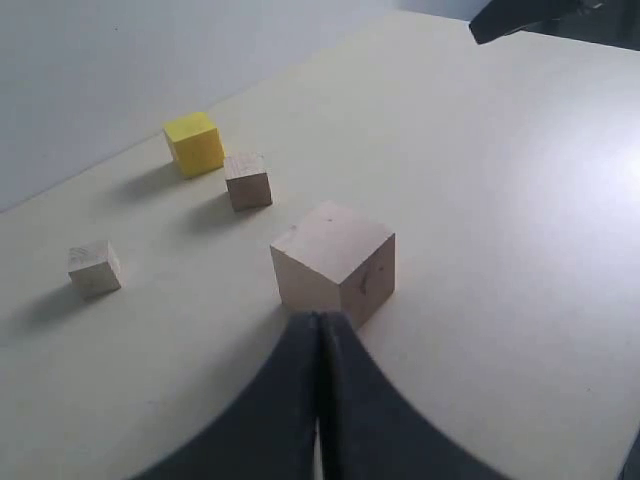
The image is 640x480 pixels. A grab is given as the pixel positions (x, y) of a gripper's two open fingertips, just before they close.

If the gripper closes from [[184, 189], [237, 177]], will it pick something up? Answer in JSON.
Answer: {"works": false, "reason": "finger_hits_object"}

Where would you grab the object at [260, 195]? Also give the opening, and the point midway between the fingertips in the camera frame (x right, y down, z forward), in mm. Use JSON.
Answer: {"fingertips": [[221, 190], [276, 179]], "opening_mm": 70, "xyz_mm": [-86, -41, 611]}

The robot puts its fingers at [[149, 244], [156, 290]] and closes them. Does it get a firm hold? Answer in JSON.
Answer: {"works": false, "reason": "misses"}

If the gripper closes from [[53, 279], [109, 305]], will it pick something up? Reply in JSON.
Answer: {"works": false, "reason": "slips"}

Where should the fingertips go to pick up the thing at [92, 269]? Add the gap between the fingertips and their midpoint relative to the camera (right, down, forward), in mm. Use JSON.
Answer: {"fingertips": [[69, 284], [130, 266]], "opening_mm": 62, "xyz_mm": [-231, 61, 525]}

